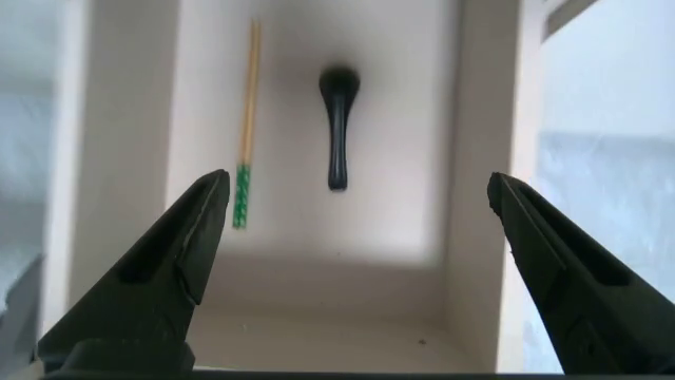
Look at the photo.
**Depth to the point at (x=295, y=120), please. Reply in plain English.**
About 40.0 centimeters from the camera.

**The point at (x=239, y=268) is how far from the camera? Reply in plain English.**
39.3 centimeters, roughly.

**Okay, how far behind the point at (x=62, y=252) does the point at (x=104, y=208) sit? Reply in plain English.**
Depth difference is 3.9 centimeters.

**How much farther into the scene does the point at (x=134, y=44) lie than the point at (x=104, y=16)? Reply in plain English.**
That's about 4.3 centimeters.

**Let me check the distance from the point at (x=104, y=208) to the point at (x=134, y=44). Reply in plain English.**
That's roughly 15.4 centimeters.

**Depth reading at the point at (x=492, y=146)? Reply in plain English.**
The camera is 31.9 centimeters from the point at (x=492, y=146).

